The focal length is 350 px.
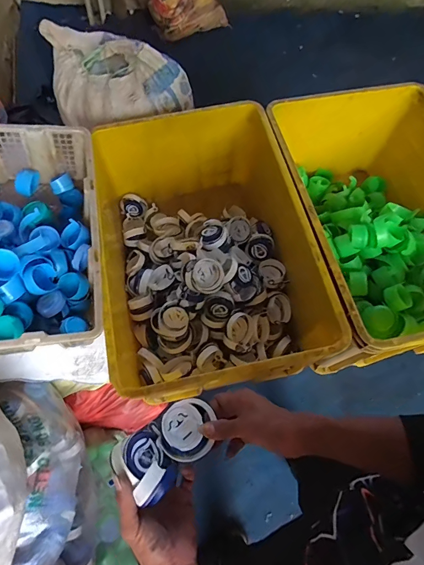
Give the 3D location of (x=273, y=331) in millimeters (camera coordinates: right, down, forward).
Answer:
(145, 113, 860)

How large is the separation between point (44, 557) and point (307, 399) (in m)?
0.987

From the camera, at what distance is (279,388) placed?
1415 mm

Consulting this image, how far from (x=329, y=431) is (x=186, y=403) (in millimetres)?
177

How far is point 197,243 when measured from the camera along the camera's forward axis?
820 mm

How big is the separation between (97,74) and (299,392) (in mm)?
1277

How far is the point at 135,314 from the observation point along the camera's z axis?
0.820m

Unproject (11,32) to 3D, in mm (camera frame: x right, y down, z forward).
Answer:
(-1257, -1569, 2056)

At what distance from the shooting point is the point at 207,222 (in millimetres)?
862

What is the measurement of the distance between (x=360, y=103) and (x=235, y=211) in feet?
1.552

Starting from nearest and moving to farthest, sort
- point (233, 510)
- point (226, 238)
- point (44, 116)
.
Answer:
point (226, 238), point (233, 510), point (44, 116)

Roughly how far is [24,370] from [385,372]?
123.4 centimetres

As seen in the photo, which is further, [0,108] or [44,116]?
[44,116]

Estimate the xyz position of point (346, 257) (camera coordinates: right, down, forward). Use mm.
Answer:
(324, -63, 873)

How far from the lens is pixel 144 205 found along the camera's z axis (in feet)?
3.447

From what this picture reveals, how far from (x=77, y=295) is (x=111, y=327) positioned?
14.0 centimetres

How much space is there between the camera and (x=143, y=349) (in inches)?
31.34

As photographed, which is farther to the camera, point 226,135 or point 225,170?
point 225,170

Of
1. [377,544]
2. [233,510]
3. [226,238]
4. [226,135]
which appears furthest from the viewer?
[233,510]

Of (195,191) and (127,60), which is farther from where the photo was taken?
(195,191)

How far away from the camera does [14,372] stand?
30.23 inches

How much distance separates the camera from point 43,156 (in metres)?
0.799

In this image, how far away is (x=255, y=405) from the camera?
451mm
